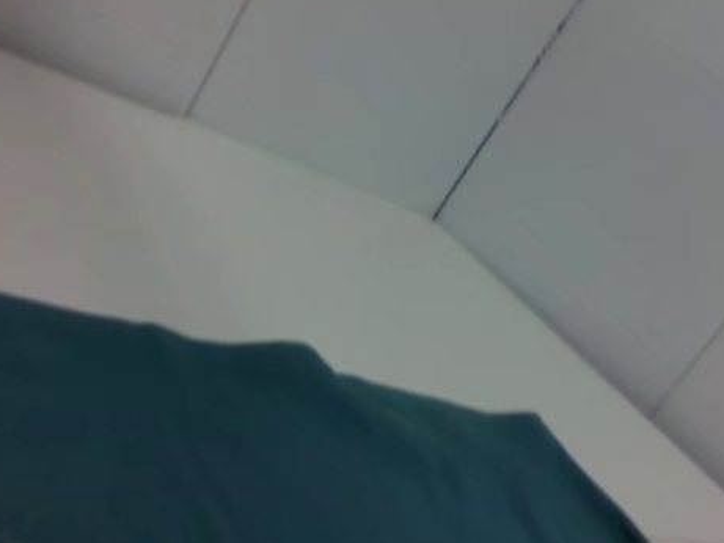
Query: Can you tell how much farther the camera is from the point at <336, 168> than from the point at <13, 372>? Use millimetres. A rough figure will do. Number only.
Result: 692
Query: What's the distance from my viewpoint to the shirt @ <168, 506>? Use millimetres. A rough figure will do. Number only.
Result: 408
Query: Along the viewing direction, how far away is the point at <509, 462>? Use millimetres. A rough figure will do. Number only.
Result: 653
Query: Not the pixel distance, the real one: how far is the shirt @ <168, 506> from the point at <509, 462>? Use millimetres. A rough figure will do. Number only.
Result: 307
